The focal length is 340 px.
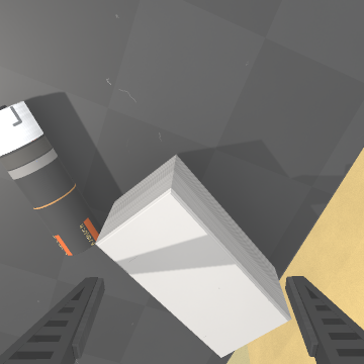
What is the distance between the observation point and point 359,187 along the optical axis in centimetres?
46.6

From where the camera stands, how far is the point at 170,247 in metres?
0.135

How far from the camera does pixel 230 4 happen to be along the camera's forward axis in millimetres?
134

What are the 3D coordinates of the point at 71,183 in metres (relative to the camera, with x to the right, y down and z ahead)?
(-0.050, 0.001, 0.157)

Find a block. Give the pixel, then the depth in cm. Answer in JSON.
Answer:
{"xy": [194, 259], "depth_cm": 13.7}

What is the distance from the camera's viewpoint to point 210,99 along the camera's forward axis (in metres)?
0.149

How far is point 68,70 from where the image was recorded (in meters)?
0.147

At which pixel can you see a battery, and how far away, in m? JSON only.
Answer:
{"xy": [41, 176], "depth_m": 0.146}

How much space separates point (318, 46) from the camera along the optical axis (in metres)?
0.138

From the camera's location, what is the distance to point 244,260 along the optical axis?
0.145 m

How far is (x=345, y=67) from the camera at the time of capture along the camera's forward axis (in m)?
0.141

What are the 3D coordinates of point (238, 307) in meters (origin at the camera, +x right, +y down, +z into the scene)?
(0.025, 0.055, 0.147)
